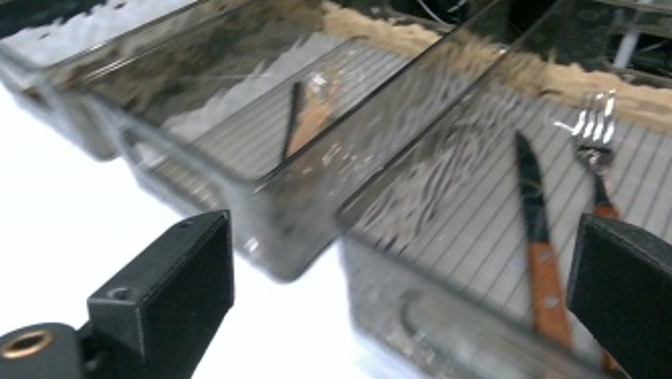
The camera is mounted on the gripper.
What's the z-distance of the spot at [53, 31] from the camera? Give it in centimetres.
40.5 centimetres

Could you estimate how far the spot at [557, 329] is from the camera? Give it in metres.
0.193 metres

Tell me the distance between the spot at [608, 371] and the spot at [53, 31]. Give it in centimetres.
47.7 centimetres

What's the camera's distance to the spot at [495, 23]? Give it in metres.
0.307 metres

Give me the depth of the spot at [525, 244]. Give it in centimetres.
23.5 centimetres

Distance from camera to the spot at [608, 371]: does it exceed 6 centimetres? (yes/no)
Yes

